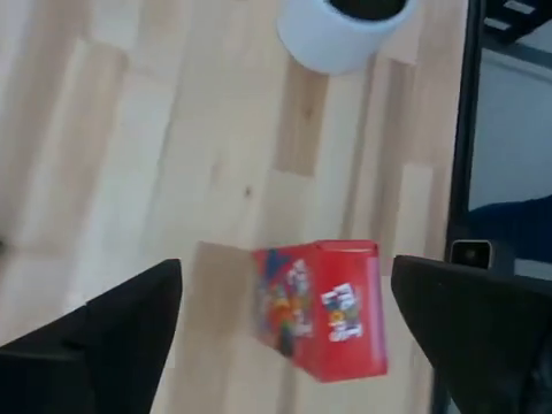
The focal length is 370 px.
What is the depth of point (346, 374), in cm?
19.5
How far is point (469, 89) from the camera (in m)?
0.39
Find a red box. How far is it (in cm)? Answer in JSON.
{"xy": [319, 292], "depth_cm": 19.9}
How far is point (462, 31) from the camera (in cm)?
40.2
